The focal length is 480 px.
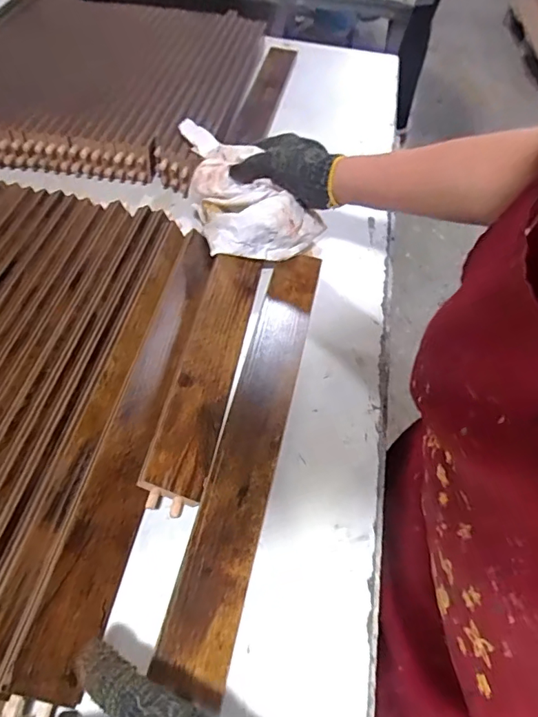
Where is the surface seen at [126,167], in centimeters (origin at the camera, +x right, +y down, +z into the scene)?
(-19.3, -25.3, 63.8)

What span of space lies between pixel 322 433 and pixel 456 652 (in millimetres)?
218

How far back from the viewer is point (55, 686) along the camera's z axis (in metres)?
0.291

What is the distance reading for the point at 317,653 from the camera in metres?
0.347

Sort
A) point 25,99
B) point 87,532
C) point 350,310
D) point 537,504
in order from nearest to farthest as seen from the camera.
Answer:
point 537,504 < point 87,532 < point 350,310 < point 25,99

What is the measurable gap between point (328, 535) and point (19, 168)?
0.621 metres

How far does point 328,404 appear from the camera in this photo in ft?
1.574

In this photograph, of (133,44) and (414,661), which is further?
(133,44)

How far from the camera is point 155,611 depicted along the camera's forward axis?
34.4cm

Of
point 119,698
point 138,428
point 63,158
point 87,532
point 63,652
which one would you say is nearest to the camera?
point 119,698

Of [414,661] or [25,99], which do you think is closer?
[414,661]

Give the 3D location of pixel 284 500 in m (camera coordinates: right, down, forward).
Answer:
(0.011, 0.122, 0.408)

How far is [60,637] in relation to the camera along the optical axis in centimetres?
30.3

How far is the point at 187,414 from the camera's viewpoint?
420 millimetres

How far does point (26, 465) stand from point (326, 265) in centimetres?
40.0

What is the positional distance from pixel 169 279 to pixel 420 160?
269mm

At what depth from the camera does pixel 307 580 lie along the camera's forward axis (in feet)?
1.234

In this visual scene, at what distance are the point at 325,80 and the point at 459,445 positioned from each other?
0.898 meters

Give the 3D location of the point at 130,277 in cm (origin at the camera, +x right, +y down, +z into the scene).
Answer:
(-14.5, -8.2, 48.8)

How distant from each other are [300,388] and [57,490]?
24.7 centimetres

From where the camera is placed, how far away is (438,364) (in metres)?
0.243

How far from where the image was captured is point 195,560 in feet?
1.179
